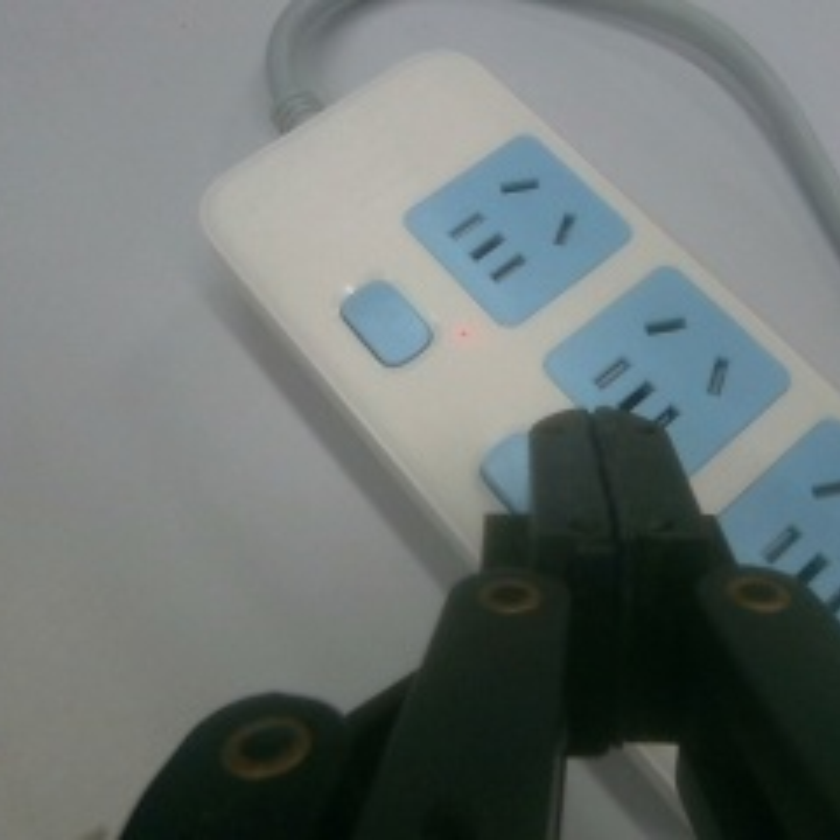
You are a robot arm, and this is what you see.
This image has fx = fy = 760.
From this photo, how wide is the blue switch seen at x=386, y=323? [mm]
11 millimetres
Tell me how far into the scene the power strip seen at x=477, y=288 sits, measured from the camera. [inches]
5.7 inches
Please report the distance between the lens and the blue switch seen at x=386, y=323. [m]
0.143 metres
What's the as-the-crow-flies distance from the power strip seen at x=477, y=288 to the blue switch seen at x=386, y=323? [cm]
1.9 centimetres
